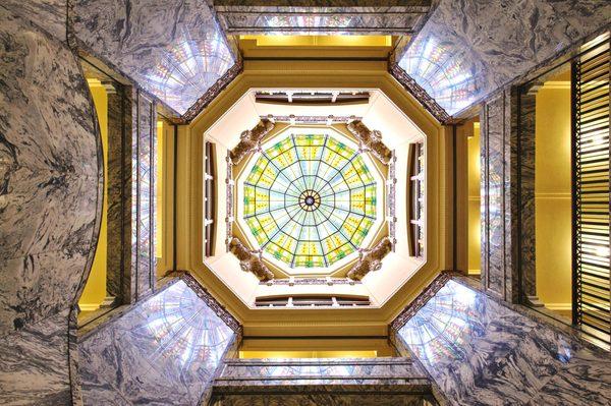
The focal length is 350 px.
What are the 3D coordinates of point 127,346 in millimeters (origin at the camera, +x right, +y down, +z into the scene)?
(-2800, 2262, 5578)

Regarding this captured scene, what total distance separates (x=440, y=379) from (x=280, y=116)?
29.8 feet

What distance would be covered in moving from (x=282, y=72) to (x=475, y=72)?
185 inches

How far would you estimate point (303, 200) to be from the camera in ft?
53.4

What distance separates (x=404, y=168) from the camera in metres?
11.3

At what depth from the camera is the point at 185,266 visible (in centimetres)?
923

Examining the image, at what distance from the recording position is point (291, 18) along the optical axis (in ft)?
24.3

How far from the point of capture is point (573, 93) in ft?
17.1

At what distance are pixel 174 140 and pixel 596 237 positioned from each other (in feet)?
28.8

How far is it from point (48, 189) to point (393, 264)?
9.88m

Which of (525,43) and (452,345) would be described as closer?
(525,43)

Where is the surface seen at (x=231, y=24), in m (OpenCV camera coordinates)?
(-1.61, -3.89, 7.73)

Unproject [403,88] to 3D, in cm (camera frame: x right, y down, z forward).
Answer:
(251, -294, 905)

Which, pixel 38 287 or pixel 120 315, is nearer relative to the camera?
pixel 38 287

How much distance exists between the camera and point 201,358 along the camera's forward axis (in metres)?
7.49

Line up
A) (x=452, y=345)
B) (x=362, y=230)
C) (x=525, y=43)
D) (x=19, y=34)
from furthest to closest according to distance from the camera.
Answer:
(x=362, y=230)
(x=452, y=345)
(x=525, y=43)
(x=19, y=34)

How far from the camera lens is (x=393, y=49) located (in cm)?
886

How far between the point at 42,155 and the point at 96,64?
1979 mm

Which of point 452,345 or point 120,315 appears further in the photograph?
point 452,345

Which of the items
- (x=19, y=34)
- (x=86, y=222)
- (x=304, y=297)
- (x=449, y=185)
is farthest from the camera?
(x=304, y=297)

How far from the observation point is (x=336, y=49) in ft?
29.7

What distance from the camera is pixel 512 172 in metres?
6.23

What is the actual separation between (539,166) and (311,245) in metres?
9.68
